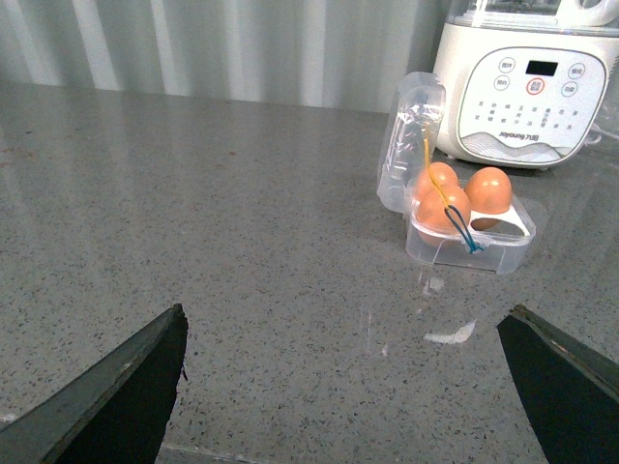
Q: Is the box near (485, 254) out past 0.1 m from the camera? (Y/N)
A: Y
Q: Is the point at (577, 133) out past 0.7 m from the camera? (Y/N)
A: N
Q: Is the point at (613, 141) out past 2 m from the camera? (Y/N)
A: N
